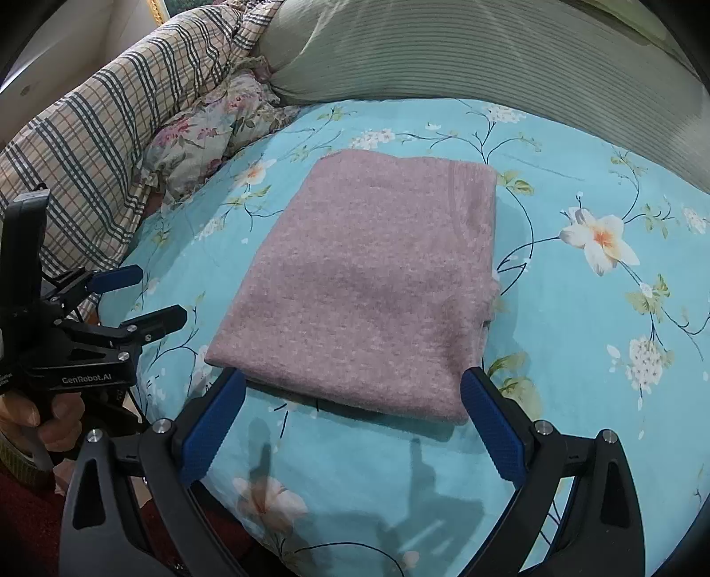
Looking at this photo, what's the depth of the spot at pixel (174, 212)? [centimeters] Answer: 50.7 centimeters
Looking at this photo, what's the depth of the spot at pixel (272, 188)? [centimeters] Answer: 42.8 centimeters
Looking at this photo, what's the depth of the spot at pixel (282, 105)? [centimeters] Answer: 62.0 centimeters
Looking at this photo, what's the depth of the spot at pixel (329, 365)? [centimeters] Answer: 18.8 centimeters
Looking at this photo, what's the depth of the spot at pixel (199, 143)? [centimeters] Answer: 49.8 centimeters
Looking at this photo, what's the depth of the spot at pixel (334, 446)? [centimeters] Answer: 17.9 centimeters
